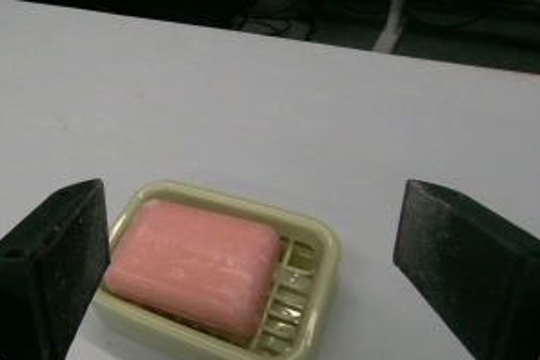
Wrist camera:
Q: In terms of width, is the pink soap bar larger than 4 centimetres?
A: Yes
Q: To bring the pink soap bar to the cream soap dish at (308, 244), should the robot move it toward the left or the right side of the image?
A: Right
